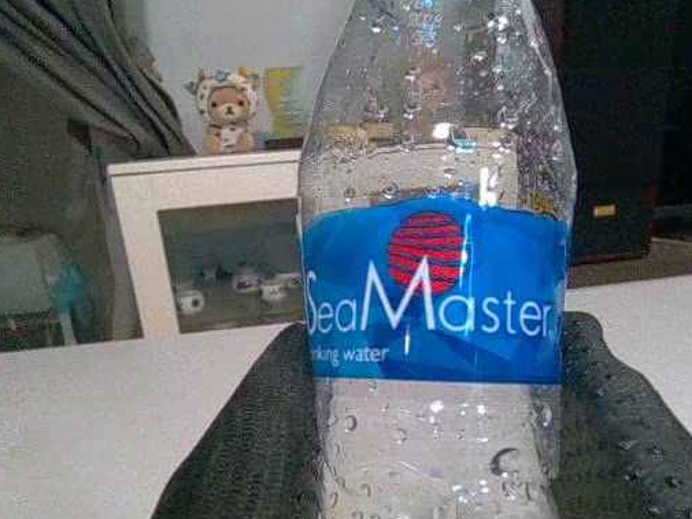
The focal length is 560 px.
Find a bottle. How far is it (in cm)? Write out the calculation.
Location: (437, 171)
Edge pixels: (306, 308), (562, 308)
Apparent size = 562 - 306 = 256 px
Physical size ≈ 4.1 cm
Depth = focal length · physical size / apparent size = 560 · 4.1 / 256 = 9.0 cm
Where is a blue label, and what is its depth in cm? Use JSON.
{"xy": [437, 288], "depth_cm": 7.7}
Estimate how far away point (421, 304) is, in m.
0.078
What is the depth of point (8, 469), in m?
0.385
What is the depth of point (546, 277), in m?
0.083
